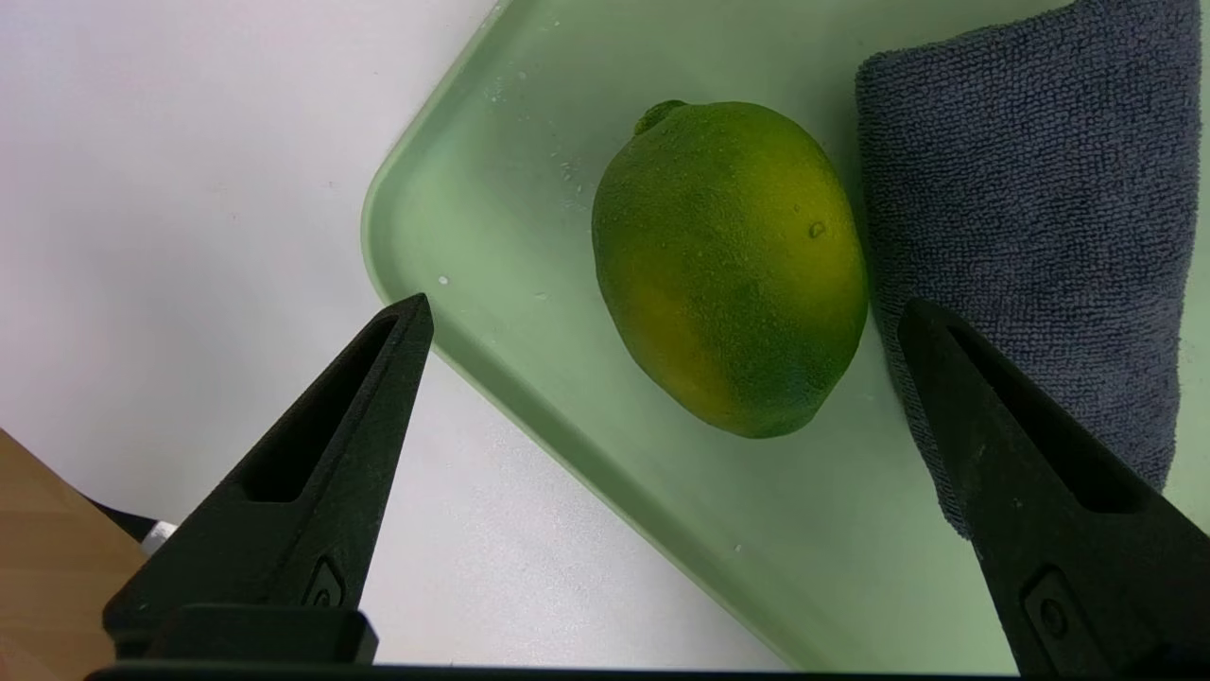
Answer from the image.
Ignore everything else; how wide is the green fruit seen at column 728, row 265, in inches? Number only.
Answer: 2.2
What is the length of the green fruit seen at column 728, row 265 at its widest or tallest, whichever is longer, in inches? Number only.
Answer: 3.1
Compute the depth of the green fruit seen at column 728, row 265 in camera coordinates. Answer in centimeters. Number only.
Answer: 12.5
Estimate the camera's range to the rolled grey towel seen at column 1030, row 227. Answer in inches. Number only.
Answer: 5.2
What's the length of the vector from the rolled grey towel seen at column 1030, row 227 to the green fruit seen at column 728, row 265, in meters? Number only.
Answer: 0.069
